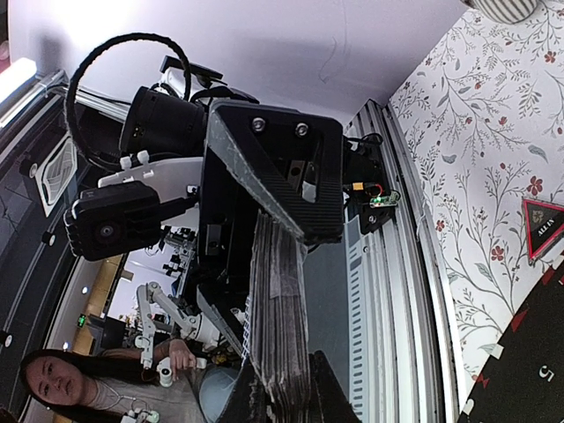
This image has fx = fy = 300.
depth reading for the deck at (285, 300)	90 mm
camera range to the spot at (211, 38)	540 mm
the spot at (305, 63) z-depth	569 mm
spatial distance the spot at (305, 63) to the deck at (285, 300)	583 mm
